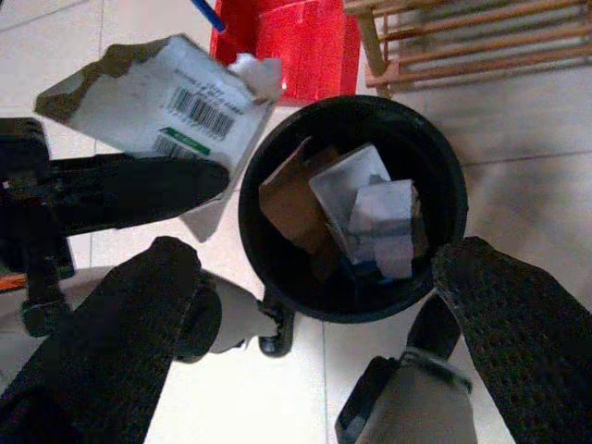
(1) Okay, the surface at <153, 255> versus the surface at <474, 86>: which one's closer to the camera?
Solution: The surface at <153, 255>
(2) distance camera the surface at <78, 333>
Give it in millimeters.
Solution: 66 millimeters
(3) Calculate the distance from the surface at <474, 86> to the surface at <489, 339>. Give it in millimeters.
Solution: 614 millimeters
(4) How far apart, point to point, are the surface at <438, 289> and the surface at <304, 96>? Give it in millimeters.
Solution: 618 millimeters
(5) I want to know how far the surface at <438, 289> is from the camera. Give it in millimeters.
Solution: 101 millimeters
